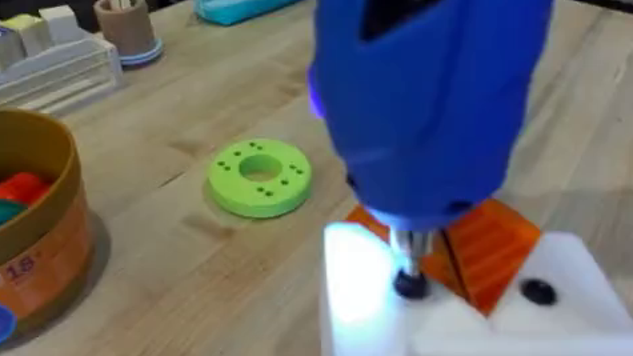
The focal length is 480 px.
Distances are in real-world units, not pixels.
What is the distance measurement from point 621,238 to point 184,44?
533 millimetres

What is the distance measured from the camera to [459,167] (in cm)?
9.7

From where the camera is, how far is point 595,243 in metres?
0.397

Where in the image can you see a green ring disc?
(260,176)

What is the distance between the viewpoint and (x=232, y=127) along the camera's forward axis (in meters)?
0.496

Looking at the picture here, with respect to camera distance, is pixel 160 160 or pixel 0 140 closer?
pixel 0 140

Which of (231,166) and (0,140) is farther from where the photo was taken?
(231,166)

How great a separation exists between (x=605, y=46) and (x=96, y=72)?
2.204 feet

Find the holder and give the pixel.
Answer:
[465,335]

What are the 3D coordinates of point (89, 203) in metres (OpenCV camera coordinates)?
(-0.190, 0.021, 0.401)

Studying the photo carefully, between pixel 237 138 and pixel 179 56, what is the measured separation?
0.196 meters

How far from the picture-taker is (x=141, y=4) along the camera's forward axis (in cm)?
56.3

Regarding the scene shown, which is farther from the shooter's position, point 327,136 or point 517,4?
point 327,136

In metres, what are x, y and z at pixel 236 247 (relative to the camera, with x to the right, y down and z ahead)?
(-0.062, 0.053, 0.374)

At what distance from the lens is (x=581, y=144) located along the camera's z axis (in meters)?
0.503

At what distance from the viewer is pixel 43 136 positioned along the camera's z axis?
13.06 inches

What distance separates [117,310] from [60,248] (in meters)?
0.062

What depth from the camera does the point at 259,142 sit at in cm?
44.5

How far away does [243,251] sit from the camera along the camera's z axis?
0.371m

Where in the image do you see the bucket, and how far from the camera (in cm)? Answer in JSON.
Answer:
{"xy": [5, 255], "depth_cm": 25.6}
